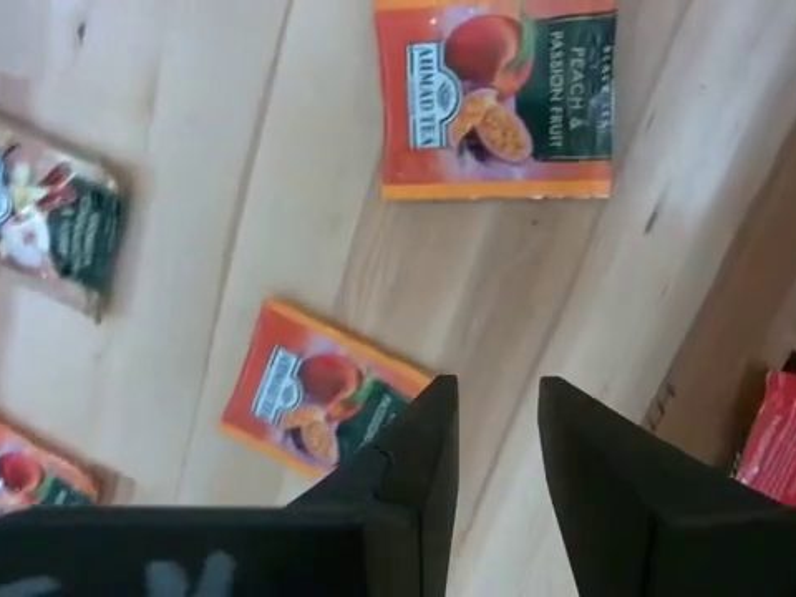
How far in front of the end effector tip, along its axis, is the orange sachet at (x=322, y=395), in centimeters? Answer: The orange sachet at (x=322, y=395): 8.7 centimeters.
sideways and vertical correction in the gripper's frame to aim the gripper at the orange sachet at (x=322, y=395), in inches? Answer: Move the gripper 2.3 inches to the left and 2.0 inches down.
